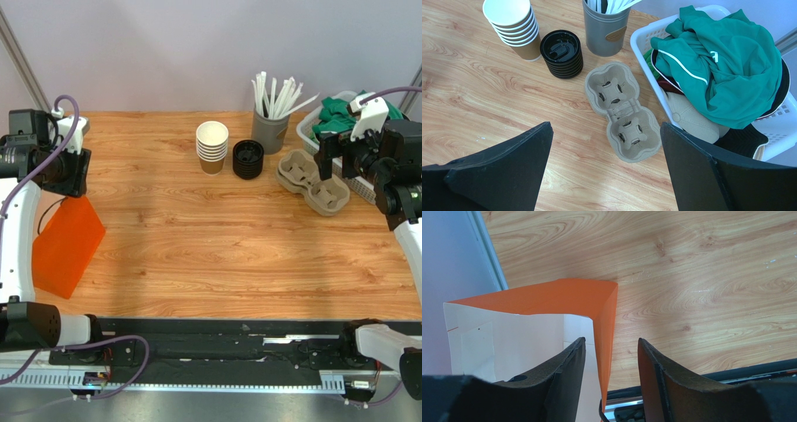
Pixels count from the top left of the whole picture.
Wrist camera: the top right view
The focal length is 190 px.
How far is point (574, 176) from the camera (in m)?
0.426
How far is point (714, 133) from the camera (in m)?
0.341
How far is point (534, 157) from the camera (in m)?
0.114
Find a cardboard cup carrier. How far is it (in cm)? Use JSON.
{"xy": [622, 110], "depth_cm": 38.0}
